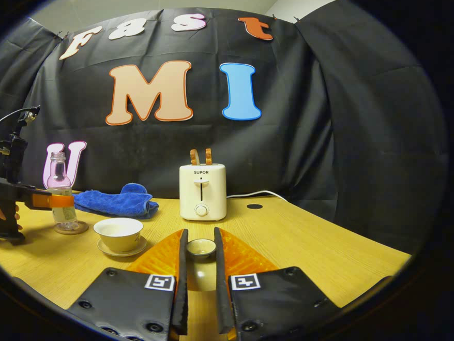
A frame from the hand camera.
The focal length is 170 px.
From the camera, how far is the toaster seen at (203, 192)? roughly 41.6 cm
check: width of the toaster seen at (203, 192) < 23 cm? yes
